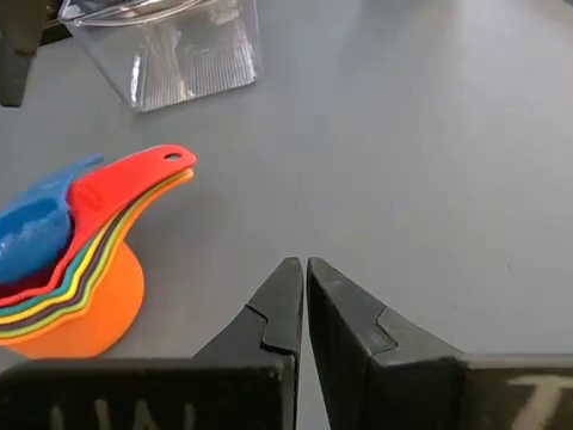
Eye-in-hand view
Compare the depth of the spot at pixel x=172, y=73 and the spot at pixel x=291, y=153. Which is farther? the spot at pixel x=172, y=73
Compare the depth of the spot at pixel x=205, y=142 and the spot at pixel x=331, y=198. Which is farther? the spot at pixel x=205, y=142
Compare the depth of the spot at pixel x=141, y=324 and the spot at pixel x=408, y=160. Which is farther? the spot at pixel x=408, y=160
What is the distance between the camera and the spot at pixel x=8, y=286? I need it in cm. 18.5 centimetres
Say how far the spot at pixel x=8, y=286 is from the spot at pixel x=291, y=153. I need it in cm. 20.6 centimetres
Please compute the straight-line distance between the spot at pixel x=141, y=324 and the spot at pixel x=331, y=198. I need it in cm. 14.9 centimetres
